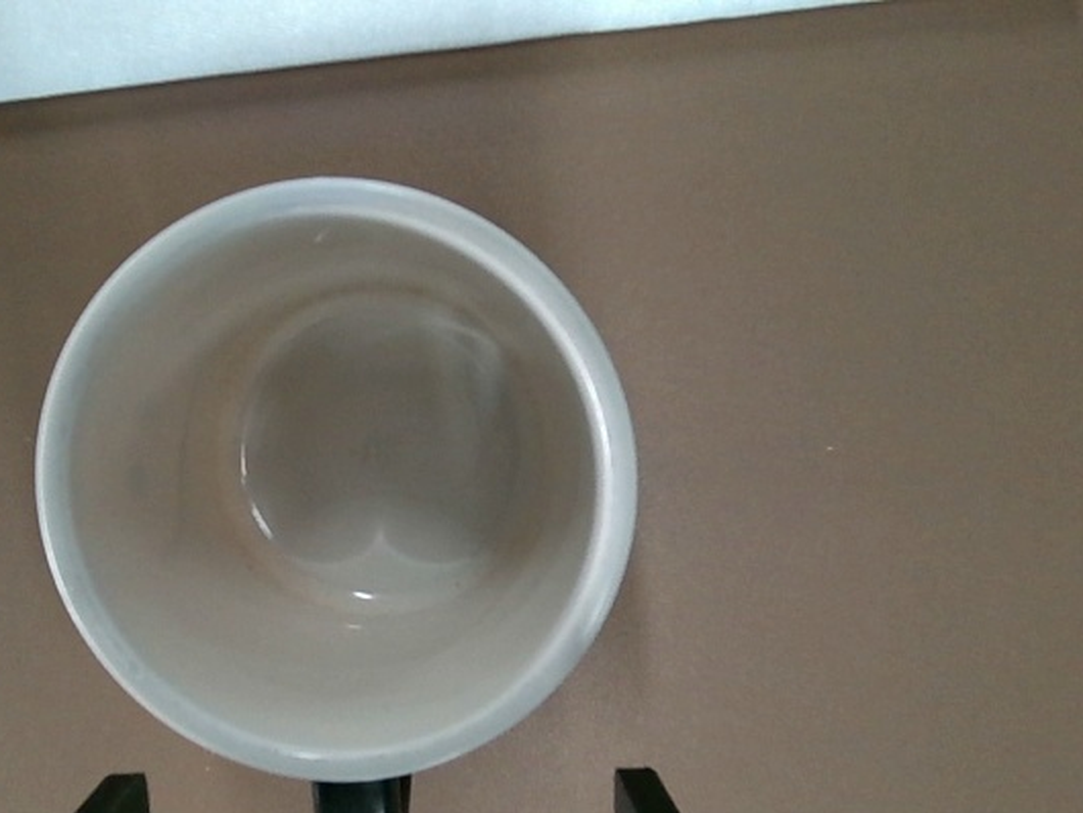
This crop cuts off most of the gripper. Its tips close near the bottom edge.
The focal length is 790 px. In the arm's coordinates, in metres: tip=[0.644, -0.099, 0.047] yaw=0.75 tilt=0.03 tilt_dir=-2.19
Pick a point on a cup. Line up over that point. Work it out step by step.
Cup: pixel (338, 448)
Going straight down, the gripper lands at: (384, 781)
Gap right in the image ≈ -0.015 m
Gap up in the image ≈ 0.066 m
Image right, in the arm's axes = (cos(yaw), sin(yaw)) = (cos(0.75), sin(0.75)) = (0.732, 0.682)
Image up, in the arm's axes = (-sin(yaw), cos(yaw)) = (-0.682, 0.732)
Move = gap right × image right + gap up × image up = -0.015 × (0.732, 0.682) + 0.066 × (-0.682, 0.732) = (-0.056, 0.038) m
New position = tip + move = (0.644, -0.099) + (-0.056, 0.038) = (0.588, -0.061) m
Distance to move = √((-0.056)² + 0.038²) = 0.068 m
Lined up before moving (within 0.02 m)? 0.068 ≥ 0.02, so no
